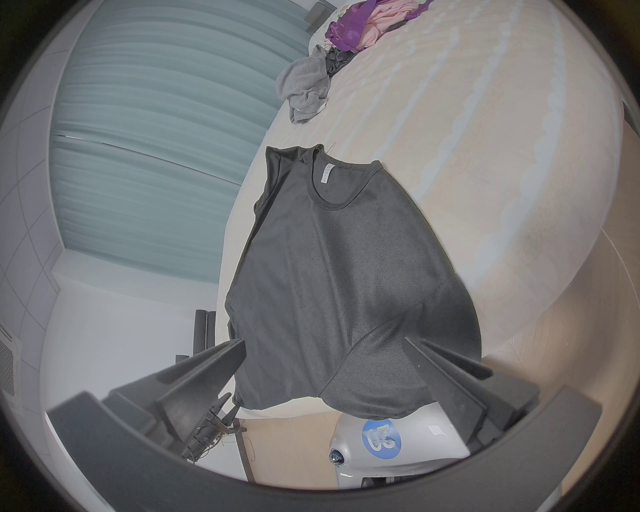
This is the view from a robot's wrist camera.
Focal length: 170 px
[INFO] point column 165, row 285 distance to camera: 185.6 centimetres
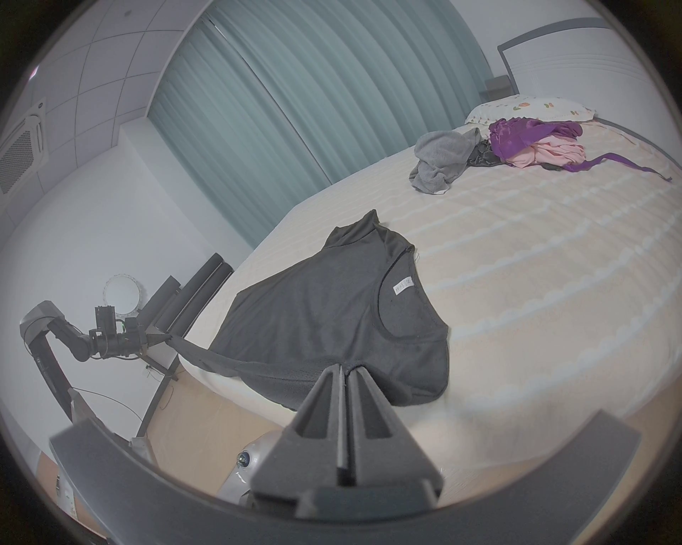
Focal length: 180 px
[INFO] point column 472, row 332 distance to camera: 16.7 centimetres
